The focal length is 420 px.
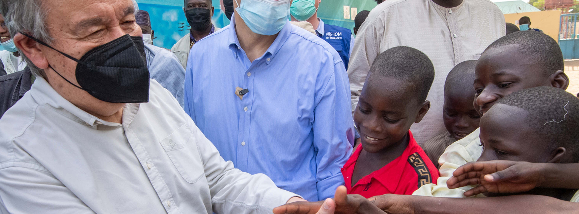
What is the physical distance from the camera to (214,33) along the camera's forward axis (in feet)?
8.24

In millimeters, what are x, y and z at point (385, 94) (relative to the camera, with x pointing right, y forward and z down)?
(500, 2124, -64)

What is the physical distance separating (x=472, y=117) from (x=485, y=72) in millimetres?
510

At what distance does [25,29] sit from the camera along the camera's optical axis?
153 cm

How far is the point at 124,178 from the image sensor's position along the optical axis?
1.56m

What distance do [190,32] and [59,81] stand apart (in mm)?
3798

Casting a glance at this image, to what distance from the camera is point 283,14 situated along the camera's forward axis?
7.79ft

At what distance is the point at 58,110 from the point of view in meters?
1.52

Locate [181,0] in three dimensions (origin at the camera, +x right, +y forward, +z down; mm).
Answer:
(-1706, 6788, -1707)

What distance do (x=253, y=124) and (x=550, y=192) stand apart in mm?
1395

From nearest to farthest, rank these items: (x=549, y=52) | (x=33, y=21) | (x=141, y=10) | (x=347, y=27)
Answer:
1. (x=33, y=21)
2. (x=549, y=52)
3. (x=141, y=10)
4. (x=347, y=27)

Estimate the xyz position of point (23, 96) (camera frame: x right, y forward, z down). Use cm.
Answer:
(-113, 187, -5)

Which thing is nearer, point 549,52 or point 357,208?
point 357,208

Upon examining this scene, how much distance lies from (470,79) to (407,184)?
2.79ft

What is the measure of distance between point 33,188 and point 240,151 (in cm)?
101

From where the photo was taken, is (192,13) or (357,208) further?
(192,13)

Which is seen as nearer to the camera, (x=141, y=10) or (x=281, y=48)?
(x=281, y=48)

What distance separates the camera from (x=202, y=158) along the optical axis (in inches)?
75.0

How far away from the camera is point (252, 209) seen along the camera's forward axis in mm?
1850

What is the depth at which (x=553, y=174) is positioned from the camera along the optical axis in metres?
1.46

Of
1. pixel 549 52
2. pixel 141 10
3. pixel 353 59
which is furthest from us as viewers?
pixel 141 10

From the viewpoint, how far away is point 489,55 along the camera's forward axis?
2028 millimetres

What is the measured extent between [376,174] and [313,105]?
1.59ft
